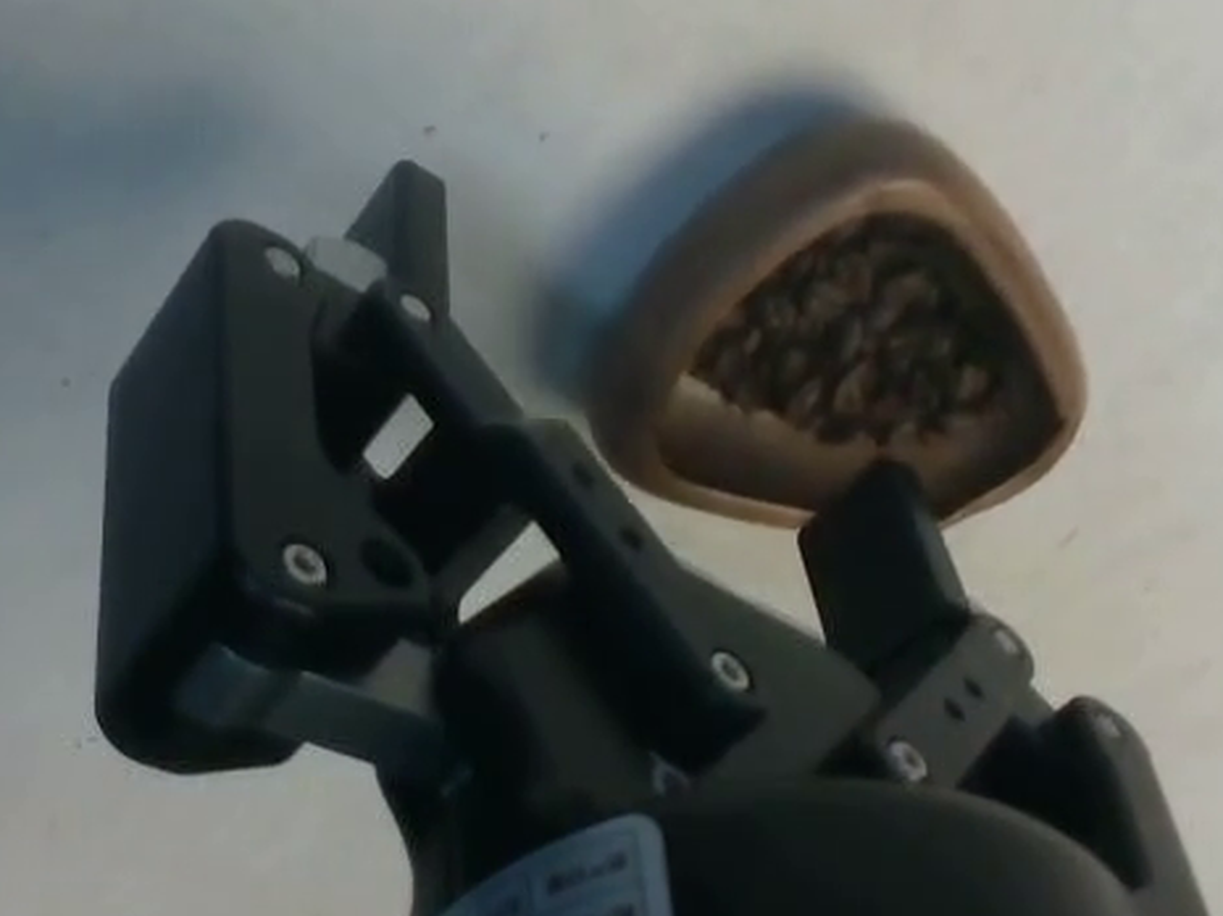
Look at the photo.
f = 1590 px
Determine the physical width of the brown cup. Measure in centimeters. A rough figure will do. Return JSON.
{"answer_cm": 7}
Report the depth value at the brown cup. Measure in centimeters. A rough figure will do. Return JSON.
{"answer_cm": 26}
